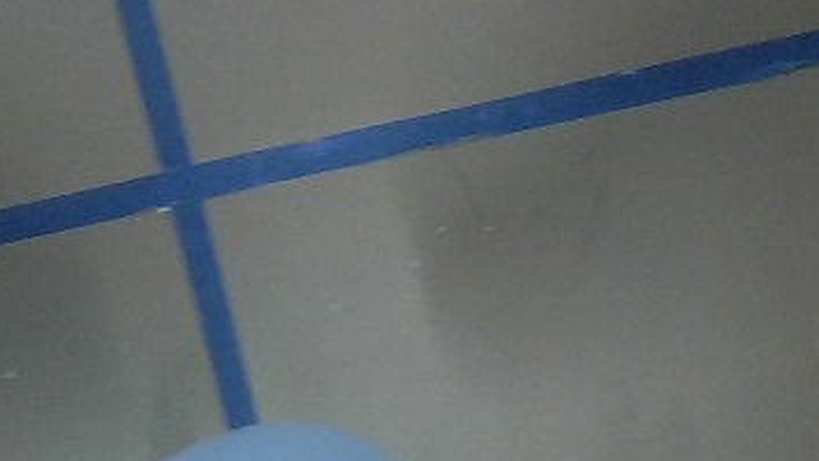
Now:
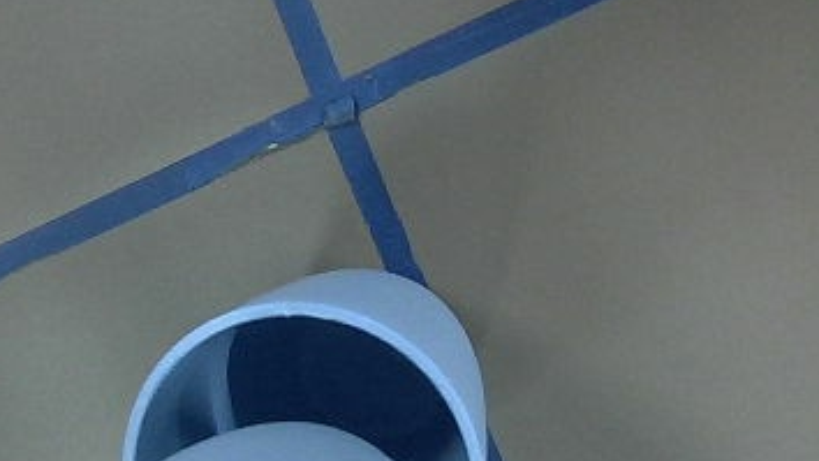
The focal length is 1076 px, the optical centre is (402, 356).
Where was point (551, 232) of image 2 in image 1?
out of view
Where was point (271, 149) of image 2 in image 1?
out of view
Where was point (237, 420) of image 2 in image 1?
out of view
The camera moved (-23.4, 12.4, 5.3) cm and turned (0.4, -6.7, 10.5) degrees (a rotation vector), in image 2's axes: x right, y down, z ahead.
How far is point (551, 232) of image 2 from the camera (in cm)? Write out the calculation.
Match in image 1: out of view, so can't triangulate
Depth by eye ≈ 31.2 cm
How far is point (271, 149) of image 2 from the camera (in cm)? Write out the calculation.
Match in image 1: out of view, so can't triangulate
Depth by eye ≈ 31.7 cm
